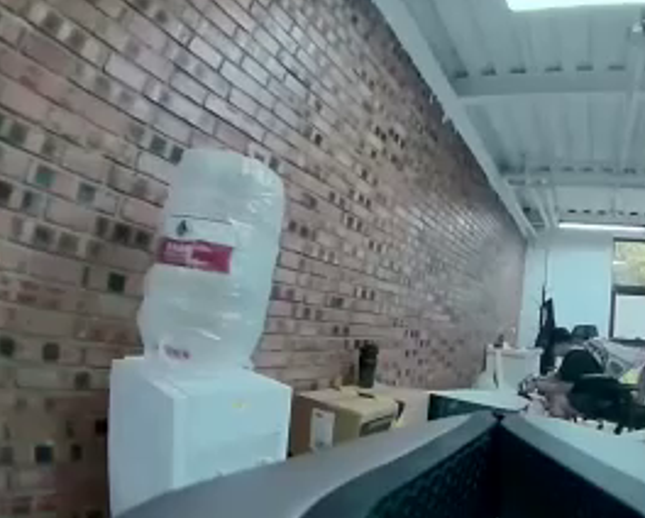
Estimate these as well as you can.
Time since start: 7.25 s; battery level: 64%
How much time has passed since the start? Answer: 7.25 seconds
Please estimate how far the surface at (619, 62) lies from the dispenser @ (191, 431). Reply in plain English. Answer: The distance of the surface at (619, 62) from the dispenser @ (191, 431) is about 2.87 m.
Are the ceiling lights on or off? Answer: They are on.
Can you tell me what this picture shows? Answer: It shows an indoor workspace with a long brick wall, a white water dispenser beside it, and a person in the background near a window.
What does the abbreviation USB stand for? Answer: Universal Serial Bus
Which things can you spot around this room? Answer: I can see a water dispenser with a large bottle, a brick wall, cardboard boxes, a dark bottle-like object, ceiling lights, a window and a person in the background.
